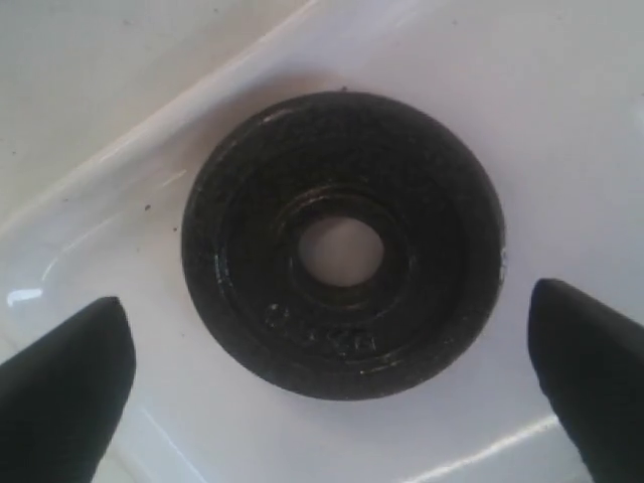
Query: Width across the black plate, please.
Result: About 0.090 metres.
